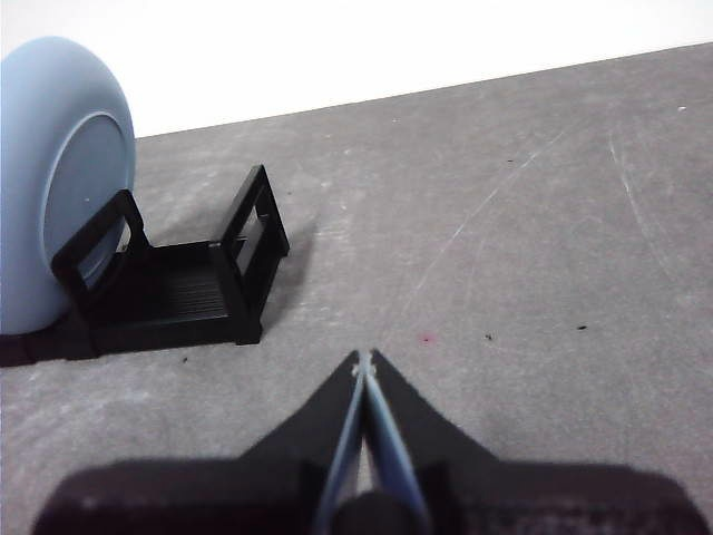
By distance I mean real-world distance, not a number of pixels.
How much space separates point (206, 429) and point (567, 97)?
0.55m

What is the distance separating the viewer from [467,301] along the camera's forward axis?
12.97 inches

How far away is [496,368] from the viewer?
0.915 feet

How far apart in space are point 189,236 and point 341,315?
0.21m

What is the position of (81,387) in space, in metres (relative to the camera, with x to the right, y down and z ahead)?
(-0.183, 0.078, 0.326)

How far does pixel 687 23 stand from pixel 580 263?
1.831 ft

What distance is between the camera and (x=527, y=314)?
0.31 meters

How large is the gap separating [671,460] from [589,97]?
486mm

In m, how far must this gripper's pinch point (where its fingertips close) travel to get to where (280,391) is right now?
0.17

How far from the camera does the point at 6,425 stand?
0.31 metres

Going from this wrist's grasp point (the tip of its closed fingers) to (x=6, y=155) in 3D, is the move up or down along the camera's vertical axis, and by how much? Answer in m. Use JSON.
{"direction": "up", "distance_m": 0.082}

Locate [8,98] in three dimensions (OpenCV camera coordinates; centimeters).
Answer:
(-18.3, -8.6, 25.6)

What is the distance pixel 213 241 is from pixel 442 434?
236 millimetres

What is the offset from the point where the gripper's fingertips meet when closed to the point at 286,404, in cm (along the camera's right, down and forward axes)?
(-4.4, 5.2, 15.1)

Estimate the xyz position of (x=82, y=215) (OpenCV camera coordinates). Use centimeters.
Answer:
(-19.2, -3.4, 34.3)

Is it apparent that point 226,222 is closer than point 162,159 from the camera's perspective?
Yes

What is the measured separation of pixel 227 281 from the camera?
308mm

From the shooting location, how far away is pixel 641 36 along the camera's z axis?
2.275 feet

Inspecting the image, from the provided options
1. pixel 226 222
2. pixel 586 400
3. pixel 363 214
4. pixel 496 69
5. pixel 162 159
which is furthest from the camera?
pixel 496 69

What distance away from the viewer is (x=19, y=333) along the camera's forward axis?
0.33 m

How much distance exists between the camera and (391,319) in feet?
1.08

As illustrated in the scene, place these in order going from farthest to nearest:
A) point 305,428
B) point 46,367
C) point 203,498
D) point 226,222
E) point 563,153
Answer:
1. point 563,153
2. point 46,367
3. point 226,222
4. point 305,428
5. point 203,498

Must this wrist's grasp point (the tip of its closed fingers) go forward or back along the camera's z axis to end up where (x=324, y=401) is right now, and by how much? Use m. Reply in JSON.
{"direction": "back", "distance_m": 0.036}

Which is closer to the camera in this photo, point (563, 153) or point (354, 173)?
point (563, 153)

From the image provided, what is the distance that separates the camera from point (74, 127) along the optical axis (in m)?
0.30

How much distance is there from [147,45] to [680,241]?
0.72 m

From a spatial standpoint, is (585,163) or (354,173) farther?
(354,173)
